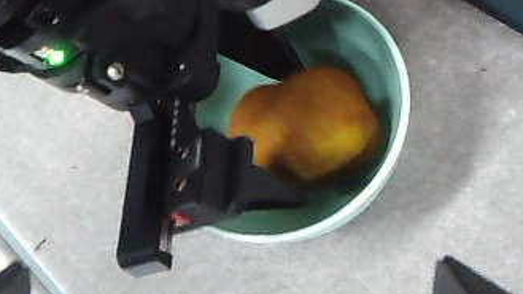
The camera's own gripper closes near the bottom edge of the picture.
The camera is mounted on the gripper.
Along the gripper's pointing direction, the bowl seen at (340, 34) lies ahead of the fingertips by 8.5 inches.
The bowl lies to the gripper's right.
